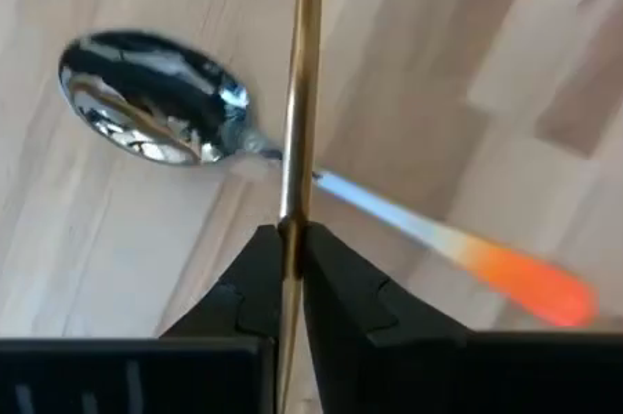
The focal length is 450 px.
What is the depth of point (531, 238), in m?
0.14
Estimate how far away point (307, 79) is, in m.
0.13
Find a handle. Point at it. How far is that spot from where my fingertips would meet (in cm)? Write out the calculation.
Where the fingertips would meet: pixel (290, 247), depth ≈ 11.0 cm
Handle: pixel (542, 287), depth ≈ 14.2 cm
Ahead = object depth - fingertip depth = 14.2 - 11.0 = 3.2 cm
Right of the fingertips ≈ 8.4 cm
Down from the fingertips ≈ 1.9 cm
Distance = √(ahead² + right² + down²) = √(3.2² + 8.4² + 1.9²) = 9.2 cm
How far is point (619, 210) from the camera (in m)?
0.14
